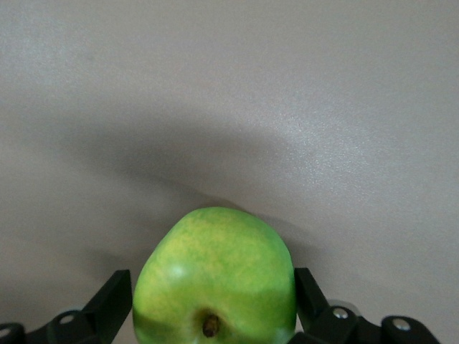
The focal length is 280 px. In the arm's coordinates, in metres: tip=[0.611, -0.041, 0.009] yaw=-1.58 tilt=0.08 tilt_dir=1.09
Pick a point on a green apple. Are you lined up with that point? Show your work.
Green apple: at (216, 283)
Going straight down, the gripper lands at: (212, 274)
Error right in the picture ≈ 0.008 m
Error up in the picture ≈ 0.018 m (measured parallel to the ground, though from here the point appears below the landing spot)
Picture right, in the arm's axes = (cos(yaw), sin(yaw)) = (cos(-1.58), sin(-1.58)) = (-0.009, -1.000)
Picture up, in the arm's axes = (-sin(yaw), cos(yaw)) = (1.000, -0.009)
Move = error right × picture right + error up × picture up = 0.008 × (-0.009, -1.000) + 0.018 × (1.000, -0.009) = (0.018, -0.008) m
New position = tip + move = (0.611, -0.041) + (0.018, -0.008) = (0.629, -0.049) m
Length of the move = √(0.018² + (-0.008)²) = 0.01970 m
Lined up (within 0.02 m)? 0.01970 < 0.02, so yes
